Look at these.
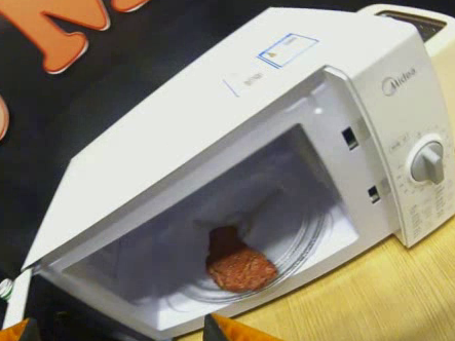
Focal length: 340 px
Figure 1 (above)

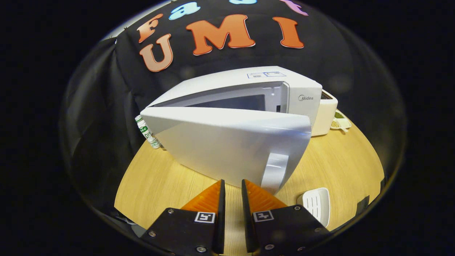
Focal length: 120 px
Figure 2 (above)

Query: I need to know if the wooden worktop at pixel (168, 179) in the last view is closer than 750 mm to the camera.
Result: yes
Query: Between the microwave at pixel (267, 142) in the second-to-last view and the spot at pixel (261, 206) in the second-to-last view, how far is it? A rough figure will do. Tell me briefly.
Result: Close to 219 mm.
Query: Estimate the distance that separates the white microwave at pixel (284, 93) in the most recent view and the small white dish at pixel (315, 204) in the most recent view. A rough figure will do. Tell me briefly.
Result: approx 293 mm
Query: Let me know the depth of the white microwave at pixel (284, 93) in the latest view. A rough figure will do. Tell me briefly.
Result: Close to 193 mm.
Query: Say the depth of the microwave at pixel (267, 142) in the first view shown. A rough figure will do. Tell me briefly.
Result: That's 243 mm.
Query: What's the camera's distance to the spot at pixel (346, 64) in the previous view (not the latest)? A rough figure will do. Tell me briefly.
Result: It's roughly 206 mm from the lens.
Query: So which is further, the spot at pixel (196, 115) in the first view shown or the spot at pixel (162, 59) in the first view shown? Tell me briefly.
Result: It would be the spot at pixel (162, 59) in the first view shown.
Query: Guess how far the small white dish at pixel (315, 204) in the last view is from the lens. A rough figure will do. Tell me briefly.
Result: It's 156 mm away.
